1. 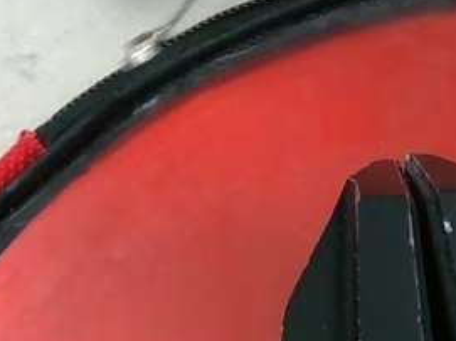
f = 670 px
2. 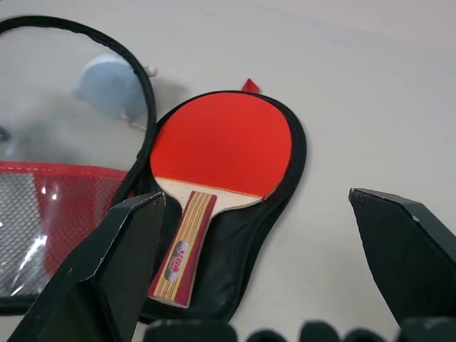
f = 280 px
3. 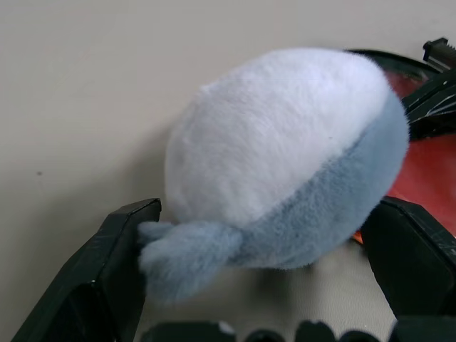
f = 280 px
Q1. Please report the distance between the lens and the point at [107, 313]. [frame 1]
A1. It's 10.6 cm away.

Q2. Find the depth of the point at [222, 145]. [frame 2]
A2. 29.8 cm.

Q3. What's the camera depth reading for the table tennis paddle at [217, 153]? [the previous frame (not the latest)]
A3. Around 29.2 cm.

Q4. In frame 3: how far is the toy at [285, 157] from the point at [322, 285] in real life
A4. 6.7 cm or so.

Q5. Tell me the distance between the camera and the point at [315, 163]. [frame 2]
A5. I'd estimate 29.7 cm.

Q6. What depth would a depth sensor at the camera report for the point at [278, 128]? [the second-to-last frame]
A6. The camera is 30.4 cm from the point at [278, 128].

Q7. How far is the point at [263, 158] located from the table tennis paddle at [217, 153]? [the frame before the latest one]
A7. Somewhere around 4.8 cm.

